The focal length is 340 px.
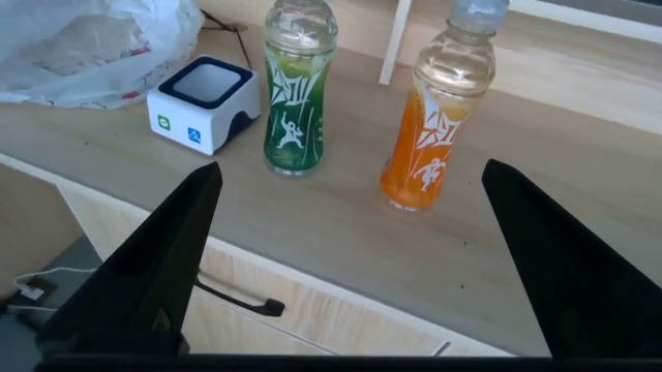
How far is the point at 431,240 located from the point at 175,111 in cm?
32.2

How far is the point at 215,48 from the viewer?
2.025 ft

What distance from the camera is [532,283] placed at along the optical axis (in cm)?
9.6

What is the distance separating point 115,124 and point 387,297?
398 mm

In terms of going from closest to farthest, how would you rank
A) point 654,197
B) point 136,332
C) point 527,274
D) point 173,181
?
point 136,332 < point 527,274 < point 173,181 < point 654,197

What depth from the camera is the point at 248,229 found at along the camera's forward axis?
35.3 centimetres

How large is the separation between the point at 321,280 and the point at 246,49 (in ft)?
1.58

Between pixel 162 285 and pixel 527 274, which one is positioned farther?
pixel 527 274

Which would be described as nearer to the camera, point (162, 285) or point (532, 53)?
point (162, 285)

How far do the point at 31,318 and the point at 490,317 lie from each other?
148.8cm

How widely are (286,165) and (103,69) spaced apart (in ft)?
0.94

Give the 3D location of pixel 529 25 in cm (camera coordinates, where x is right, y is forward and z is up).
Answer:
(31.6, 53.0, 25.5)

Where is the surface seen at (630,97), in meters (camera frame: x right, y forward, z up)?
(0.496, 0.550, 0.146)

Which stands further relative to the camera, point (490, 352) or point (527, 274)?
point (490, 352)

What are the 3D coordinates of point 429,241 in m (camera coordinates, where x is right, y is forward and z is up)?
(0.110, 0.369, -0.061)

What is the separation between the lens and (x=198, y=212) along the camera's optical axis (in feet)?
0.33

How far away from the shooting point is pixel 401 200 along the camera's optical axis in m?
0.36

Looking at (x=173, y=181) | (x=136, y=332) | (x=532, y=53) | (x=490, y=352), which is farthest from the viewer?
(x=532, y=53)

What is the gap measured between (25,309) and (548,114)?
1.65 m

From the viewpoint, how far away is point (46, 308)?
46.27 inches

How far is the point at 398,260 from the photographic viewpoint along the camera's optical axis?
0.35 meters

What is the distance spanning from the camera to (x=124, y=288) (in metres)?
0.07

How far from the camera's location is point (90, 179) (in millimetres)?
374
